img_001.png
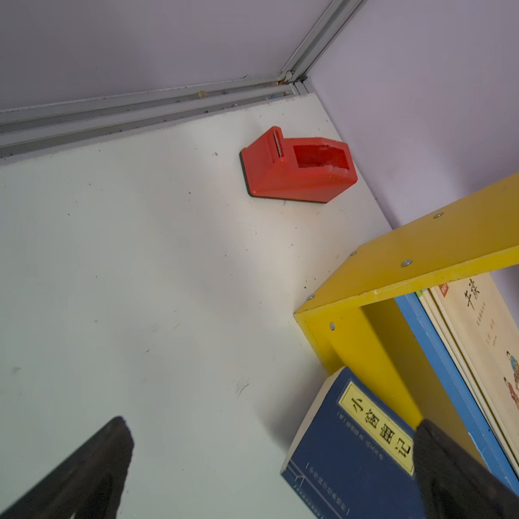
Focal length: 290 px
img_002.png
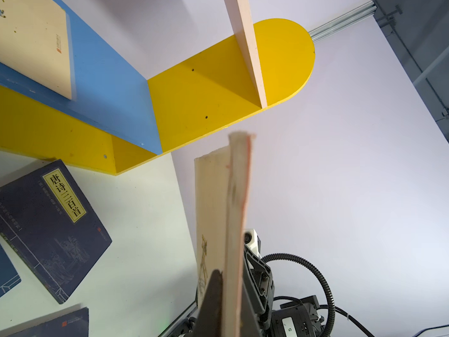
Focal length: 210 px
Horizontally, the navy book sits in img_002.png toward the left.
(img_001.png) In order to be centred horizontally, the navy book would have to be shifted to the left.
